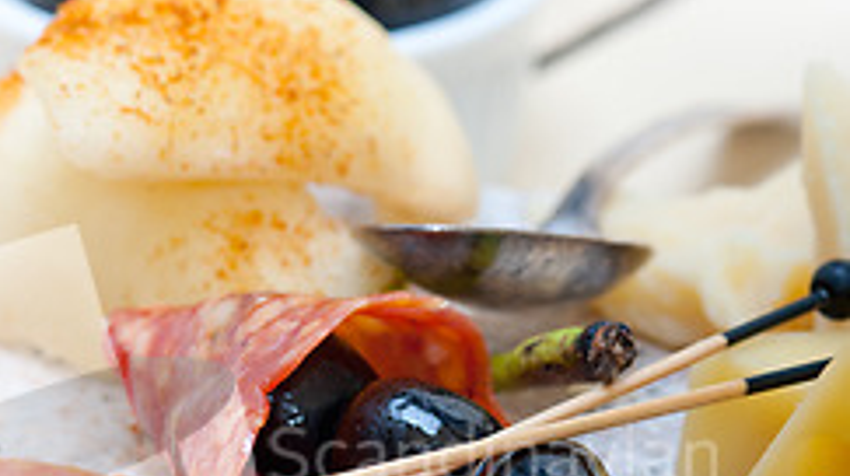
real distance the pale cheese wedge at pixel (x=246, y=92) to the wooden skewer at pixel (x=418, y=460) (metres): 0.073
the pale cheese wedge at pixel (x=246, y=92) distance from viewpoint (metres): 0.421
